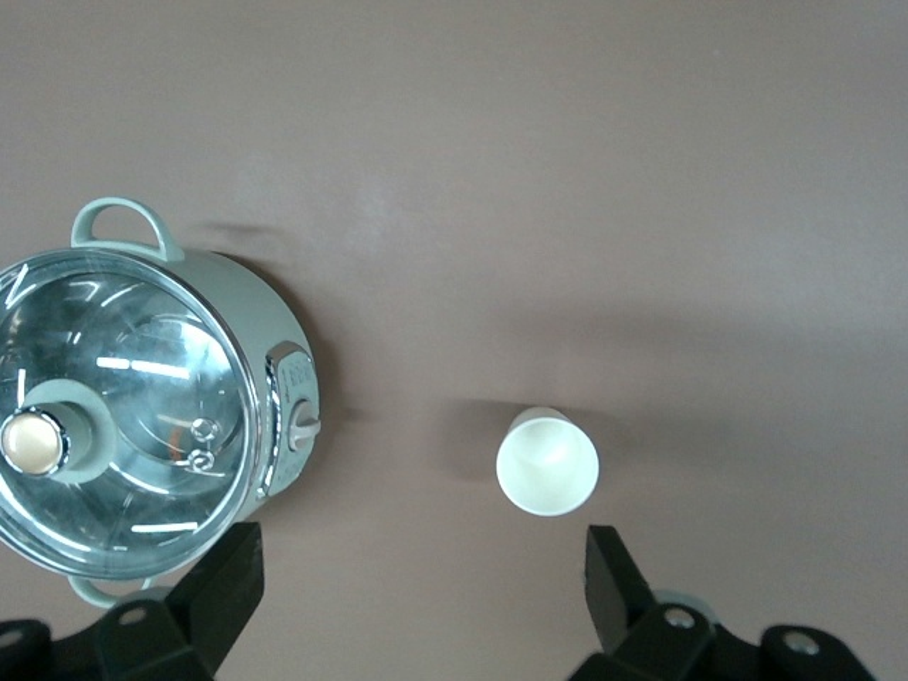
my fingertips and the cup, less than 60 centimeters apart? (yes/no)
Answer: Yes
